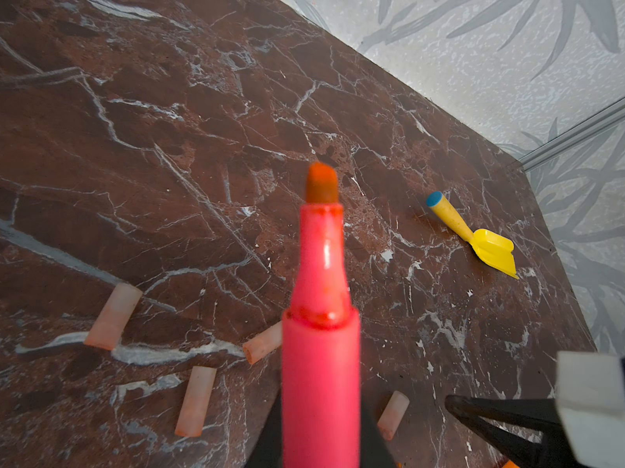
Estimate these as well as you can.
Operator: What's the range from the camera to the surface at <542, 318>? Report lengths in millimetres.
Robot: 455 millimetres or so.
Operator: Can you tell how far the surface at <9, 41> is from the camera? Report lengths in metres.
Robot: Roughly 0.207 metres from the viewpoint.
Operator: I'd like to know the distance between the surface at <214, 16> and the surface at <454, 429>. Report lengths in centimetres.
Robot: About 52.1 centimetres apart.
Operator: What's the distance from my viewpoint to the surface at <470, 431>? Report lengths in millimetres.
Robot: Roughly 85 millimetres from the viewpoint.
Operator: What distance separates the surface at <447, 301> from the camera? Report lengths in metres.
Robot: 0.343 metres or so.
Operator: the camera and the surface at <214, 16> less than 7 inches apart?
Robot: no
